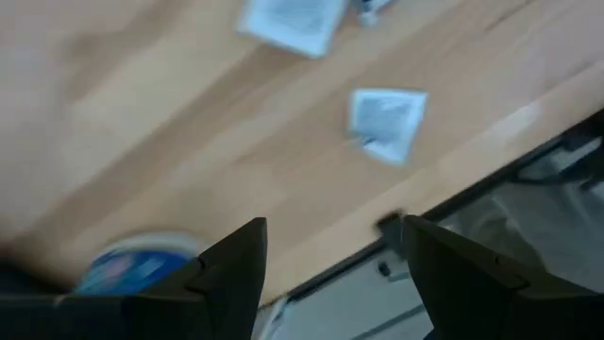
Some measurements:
Q1. Camera-wise, the spot at (x=136, y=115) or the spot at (x=347, y=148), which is closer? Tell me briefly.
A1. The spot at (x=136, y=115) is the nearer one.

Q2. How much depth separates the spot at (x=187, y=268) from the spot at (x=257, y=17) in centimetres? Tell me briefly.
A2. The gap is 8.7 centimetres.

Q3. Does the spot at (x=325, y=292) lie beyond 10 centimetres of the camera?
A3. Yes.

Q4. Find the distance between the spot at (x=353, y=101) and the camera. Use centimetres. Tell me briefly.
A4. Estimated at 19.1 centimetres.

Q5. What's the length of the vector from the spot at (x=353, y=101) to the spot at (x=136, y=115) in centimetres? Tell me briefly.
A5. Looks like 12.8 centimetres.

